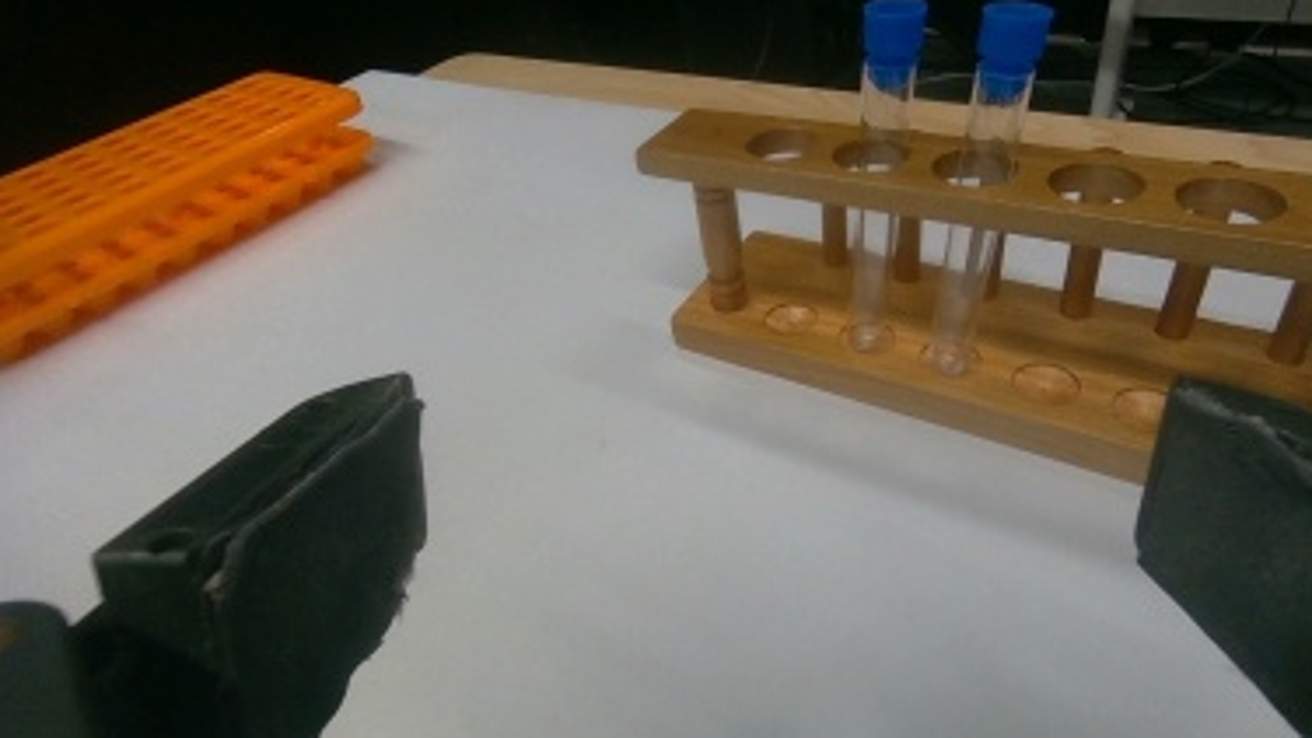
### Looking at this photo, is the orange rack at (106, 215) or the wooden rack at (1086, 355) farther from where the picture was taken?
The orange rack

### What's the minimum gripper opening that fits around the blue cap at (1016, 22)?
1.6 cm

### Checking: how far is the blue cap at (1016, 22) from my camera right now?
18.0 cm

